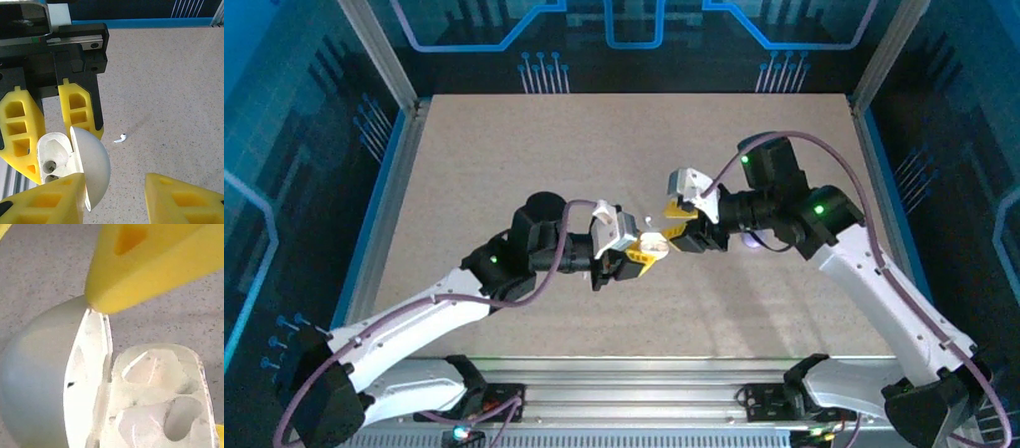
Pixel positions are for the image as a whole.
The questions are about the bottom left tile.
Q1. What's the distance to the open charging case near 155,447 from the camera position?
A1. roughly 2.5 in

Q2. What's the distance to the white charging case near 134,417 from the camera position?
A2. roughly 2.8 in

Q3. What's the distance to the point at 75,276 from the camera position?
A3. roughly 21.8 in

